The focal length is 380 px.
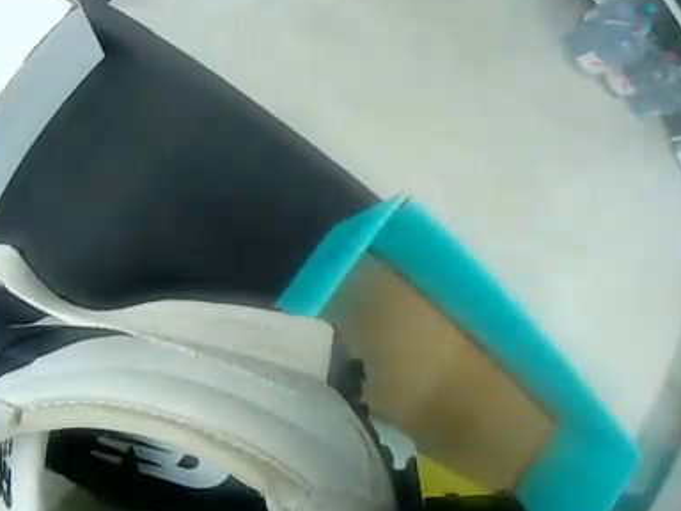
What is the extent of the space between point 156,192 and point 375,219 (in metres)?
0.223

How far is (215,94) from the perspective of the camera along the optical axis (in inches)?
13.15

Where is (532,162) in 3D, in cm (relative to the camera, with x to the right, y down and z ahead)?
(77.4, -41.5, 137.7)

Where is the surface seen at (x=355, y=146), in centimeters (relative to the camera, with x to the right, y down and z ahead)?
(4.1, -35.6, 118.6)

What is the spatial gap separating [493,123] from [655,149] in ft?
4.575

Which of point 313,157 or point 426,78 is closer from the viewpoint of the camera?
point 313,157

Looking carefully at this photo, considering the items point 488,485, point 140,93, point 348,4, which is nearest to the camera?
point 140,93

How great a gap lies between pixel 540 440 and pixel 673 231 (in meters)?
2.298

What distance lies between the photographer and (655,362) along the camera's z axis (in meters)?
1.614

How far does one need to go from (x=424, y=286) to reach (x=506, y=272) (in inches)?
44.40

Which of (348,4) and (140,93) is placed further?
(348,4)

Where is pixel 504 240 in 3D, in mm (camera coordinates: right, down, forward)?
(615, -71, 1325)

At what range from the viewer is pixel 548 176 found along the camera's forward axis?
140.1 centimetres

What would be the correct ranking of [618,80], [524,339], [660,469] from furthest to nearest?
[660,469]
[618,80]
[524,339]

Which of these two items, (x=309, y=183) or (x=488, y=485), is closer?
(x=309, y=183)

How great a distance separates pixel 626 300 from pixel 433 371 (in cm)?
181.2

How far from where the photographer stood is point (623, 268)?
5.012ft

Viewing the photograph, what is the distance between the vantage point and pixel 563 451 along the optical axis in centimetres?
37.2

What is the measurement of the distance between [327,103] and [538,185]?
35.39 inches

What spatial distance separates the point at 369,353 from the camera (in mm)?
349

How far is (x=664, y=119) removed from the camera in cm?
174.8

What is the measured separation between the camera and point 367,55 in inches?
47.73

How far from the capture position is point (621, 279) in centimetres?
152.2
